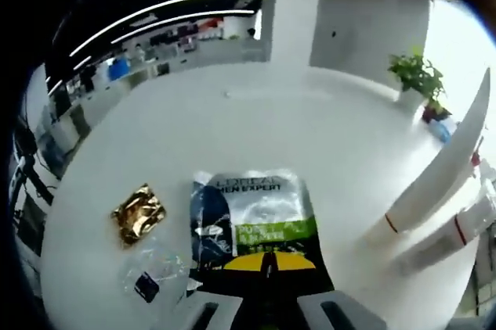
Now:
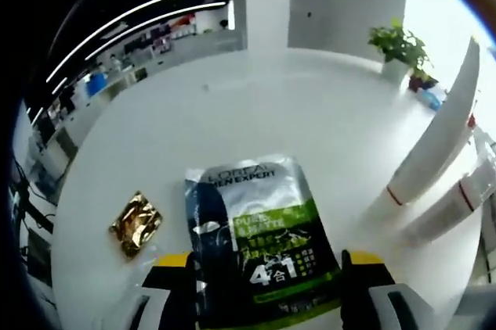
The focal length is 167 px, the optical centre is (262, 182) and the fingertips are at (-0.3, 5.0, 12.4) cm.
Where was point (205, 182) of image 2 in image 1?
[213, 186]
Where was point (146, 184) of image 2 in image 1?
[154, 178]
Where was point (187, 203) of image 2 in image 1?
[192, 204]
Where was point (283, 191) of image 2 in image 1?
[286, 205]
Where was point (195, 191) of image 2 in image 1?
[201, 194]
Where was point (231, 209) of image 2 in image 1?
[235, 216]
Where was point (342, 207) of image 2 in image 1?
[341, 228]
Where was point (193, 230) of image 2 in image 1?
[195, 230]
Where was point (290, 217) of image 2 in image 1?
[290, 231]
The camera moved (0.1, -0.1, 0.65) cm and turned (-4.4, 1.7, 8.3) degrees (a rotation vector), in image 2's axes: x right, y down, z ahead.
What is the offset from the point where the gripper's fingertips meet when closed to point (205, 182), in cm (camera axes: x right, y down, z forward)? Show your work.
In image 1: (213, 186)
Lens distortion: small
With the camera's turn undone = (213, 186) rotated by (4.4, -1.7, -8.3) degrees = (208, 181)
Disparity in x = 208 - 205 = 3 px, too small to triangulate
Depth by eye ≈ 15.8 cm
Right of the camera ≈ -5.6 cm
Down from the camera ≈ 0.0 cm
Offset = (right, down, depth) - fingertips = (-5.6, 0.0, 15.8) - (-0.3, 5.0, 12.4) = (-5.3, -5.0, 3.4) cm
Between the fingers? no
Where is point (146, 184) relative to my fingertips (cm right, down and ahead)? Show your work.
In image 1: (154, 178)
Lens distortion: too large to triangulate
Depth by eye ≈ 16.3 cm
Right of the camera ≈ -13.8 cm
Down from the camera ≈ 0.2 cm
Offset = (right, down, depth) - fingertips = (-13.8, 0.2, 16.3) - (-0.3, 5.0, 12.4) = (-13.5, -4.8, 3.9) cm
Between the fingers? no
